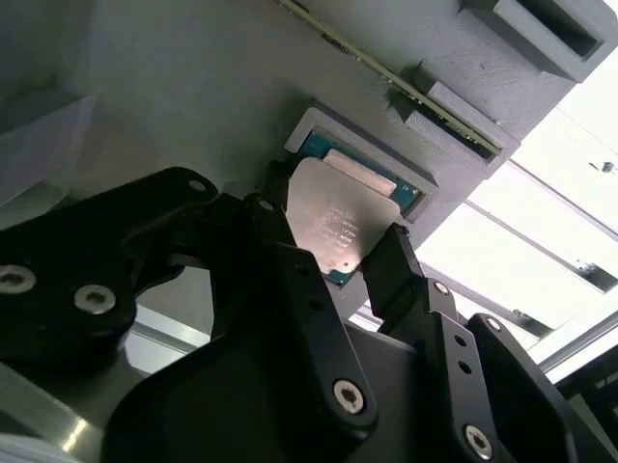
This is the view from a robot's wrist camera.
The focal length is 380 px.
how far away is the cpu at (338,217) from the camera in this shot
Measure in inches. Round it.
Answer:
6 inches.
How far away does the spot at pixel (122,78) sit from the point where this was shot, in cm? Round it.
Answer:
14 centimetres.
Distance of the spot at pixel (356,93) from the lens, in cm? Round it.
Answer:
13 centimetres.
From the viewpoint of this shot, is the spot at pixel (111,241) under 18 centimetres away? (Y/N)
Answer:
Y.
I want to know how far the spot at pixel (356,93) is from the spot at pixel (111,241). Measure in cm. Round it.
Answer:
10 centimetres.
